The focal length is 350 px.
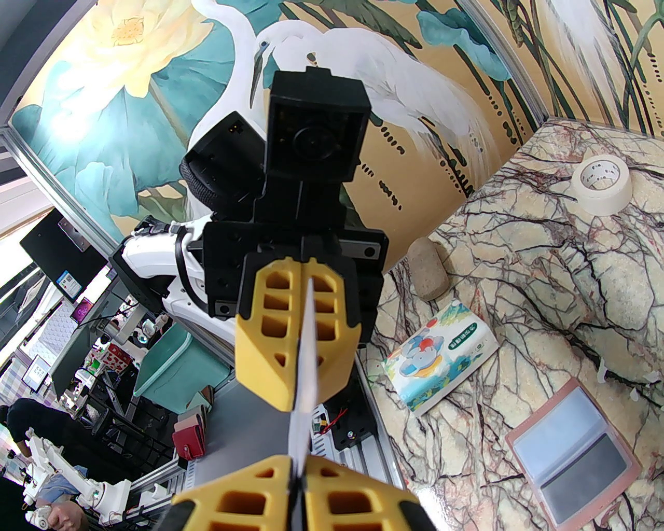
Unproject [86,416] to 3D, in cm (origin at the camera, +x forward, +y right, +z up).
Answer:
(262.1, -204.3, -142.6)

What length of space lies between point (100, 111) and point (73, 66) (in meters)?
0.152

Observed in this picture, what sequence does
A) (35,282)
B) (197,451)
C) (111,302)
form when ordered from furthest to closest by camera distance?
(35,282) > (111,302) > (197,451)

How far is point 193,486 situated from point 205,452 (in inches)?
3.71

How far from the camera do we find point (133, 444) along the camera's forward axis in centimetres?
262.2

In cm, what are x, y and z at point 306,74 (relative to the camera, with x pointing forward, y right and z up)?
(14.1, 0.3, 8.8)

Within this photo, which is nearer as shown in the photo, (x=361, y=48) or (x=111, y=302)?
(x=361, y=48)

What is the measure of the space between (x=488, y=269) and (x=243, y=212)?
0.429 m

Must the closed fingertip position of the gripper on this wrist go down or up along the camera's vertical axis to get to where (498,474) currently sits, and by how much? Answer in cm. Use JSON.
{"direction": "down", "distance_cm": 17.0}

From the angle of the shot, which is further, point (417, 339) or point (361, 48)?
point (361, 48)

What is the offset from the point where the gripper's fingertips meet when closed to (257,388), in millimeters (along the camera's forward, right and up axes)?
(46, -20, 0)

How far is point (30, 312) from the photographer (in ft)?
11.468

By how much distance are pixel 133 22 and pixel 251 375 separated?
0.769 meters

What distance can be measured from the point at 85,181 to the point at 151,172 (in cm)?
17.1

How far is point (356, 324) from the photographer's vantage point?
0.471ft

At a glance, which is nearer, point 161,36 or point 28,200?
point 161,36

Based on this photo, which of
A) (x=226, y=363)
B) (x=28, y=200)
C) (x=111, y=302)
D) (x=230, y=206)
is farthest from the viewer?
(x=28, y=200)

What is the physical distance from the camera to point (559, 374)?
0.292 meters

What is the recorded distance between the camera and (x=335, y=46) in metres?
0.600

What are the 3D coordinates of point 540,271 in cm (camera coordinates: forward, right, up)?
(40.9, 34.7, -0.5)

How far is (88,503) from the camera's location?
0.642m

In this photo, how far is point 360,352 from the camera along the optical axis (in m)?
0.600

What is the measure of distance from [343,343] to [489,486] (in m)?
0.300

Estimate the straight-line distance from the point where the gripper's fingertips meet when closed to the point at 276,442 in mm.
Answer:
556

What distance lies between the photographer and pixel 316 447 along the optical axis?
1.626 feet

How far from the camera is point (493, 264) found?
49.6 cm

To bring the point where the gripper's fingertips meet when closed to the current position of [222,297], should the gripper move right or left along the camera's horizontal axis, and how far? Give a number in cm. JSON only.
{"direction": "left", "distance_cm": 4.8}
